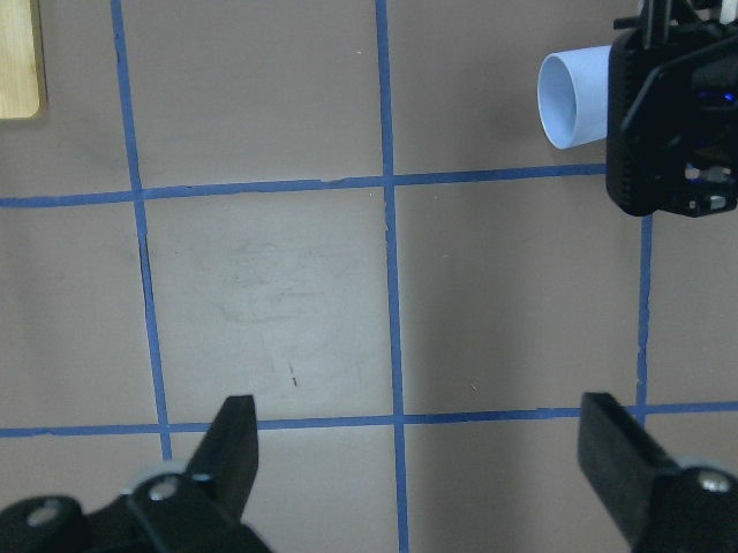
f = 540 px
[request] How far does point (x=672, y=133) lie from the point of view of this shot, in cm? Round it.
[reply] Depth: 23 cm.
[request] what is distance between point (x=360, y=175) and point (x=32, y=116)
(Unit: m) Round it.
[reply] It's about 0.31 m.
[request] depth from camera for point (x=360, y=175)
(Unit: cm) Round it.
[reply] Looks like 50 cm.
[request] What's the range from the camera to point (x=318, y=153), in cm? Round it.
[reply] Somewhere near 50 cm.
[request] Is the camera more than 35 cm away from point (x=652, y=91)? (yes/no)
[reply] no
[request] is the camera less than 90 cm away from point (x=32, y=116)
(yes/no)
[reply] yes
